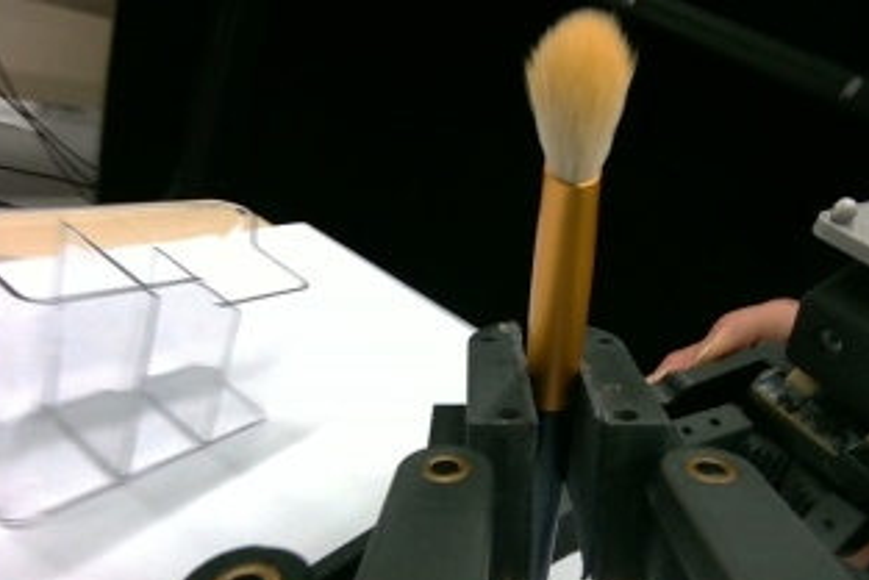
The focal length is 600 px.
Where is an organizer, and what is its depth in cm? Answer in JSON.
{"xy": [87, 314], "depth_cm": 19.9}
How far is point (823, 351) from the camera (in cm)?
15.3
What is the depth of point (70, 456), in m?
0.226
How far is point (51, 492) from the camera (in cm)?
22.9
